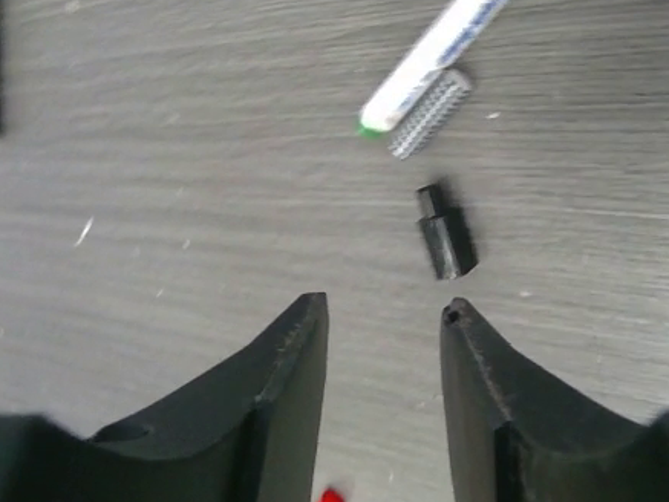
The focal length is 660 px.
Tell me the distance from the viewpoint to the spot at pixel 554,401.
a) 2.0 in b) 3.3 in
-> b)
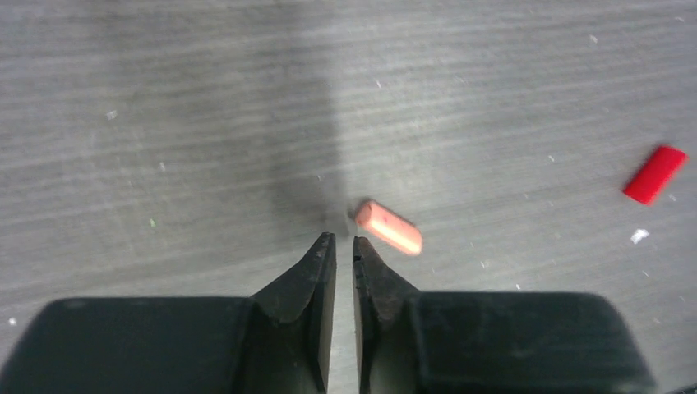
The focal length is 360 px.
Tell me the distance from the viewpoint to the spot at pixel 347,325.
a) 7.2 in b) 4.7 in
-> a)
